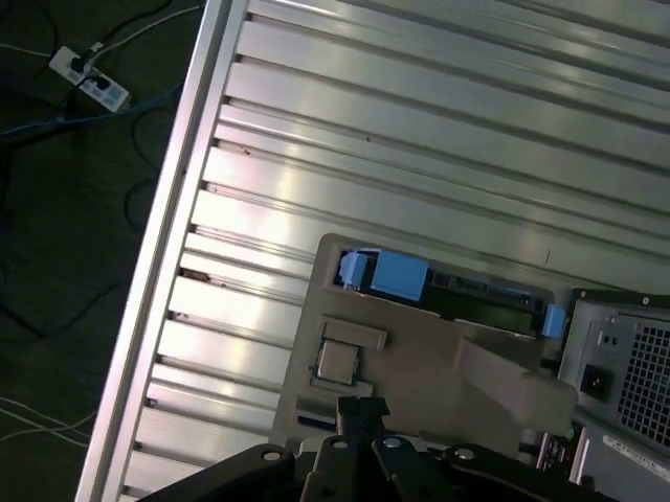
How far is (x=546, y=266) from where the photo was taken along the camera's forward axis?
1.241ft

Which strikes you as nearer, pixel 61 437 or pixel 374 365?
pixel 374 365

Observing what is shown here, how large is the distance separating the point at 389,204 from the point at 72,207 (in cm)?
114.0

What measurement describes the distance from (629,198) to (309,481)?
417mm

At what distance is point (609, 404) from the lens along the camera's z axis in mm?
318

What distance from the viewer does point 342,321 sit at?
1.162 ft

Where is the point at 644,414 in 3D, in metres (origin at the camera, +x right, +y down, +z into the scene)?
(0.215, 0.110, 0.283)

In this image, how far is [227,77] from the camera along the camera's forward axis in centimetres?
37.5

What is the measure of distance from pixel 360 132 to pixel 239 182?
0.391 feet

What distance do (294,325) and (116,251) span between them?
1009 mm

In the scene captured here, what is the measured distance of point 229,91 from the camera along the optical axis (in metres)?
0.375

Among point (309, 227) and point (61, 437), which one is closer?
point (309, 227)

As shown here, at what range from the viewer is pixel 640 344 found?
305 mm

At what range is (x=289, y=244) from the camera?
0.373 m

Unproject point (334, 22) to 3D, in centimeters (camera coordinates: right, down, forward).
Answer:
(0.2, -21.4, 37.9)

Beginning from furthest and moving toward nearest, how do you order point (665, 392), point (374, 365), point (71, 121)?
point (71, 121) → point (374, 365) → point (665, 392)

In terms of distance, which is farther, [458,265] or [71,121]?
[71,121]

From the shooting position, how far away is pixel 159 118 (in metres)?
1.202

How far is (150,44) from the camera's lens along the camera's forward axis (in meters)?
1.206

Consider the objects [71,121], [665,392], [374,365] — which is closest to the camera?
[665,392]

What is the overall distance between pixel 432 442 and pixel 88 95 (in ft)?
4.280

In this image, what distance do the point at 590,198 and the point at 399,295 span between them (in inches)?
10.83

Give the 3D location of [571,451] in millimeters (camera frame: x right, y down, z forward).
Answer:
(189, 155, 326)
